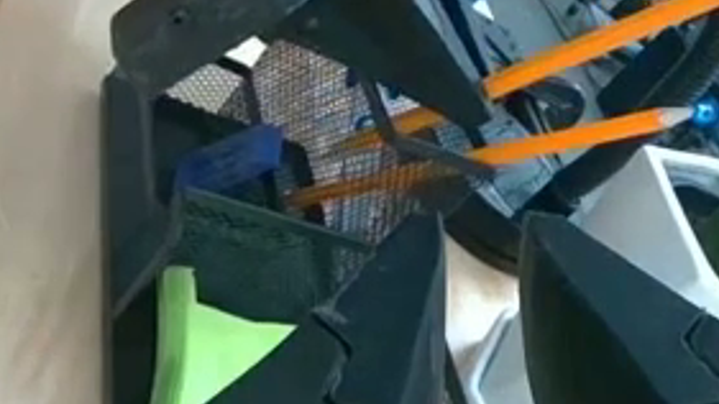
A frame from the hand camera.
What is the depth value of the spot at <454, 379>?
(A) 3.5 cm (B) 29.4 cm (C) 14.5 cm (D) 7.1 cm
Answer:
B
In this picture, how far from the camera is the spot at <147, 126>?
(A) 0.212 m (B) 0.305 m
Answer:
B
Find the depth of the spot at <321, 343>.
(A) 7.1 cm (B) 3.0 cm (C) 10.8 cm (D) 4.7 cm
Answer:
A
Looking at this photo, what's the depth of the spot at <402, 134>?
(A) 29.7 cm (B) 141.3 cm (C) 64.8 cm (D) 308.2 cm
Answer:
A
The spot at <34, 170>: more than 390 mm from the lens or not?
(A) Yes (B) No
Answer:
B
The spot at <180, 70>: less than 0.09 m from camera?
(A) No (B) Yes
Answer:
A
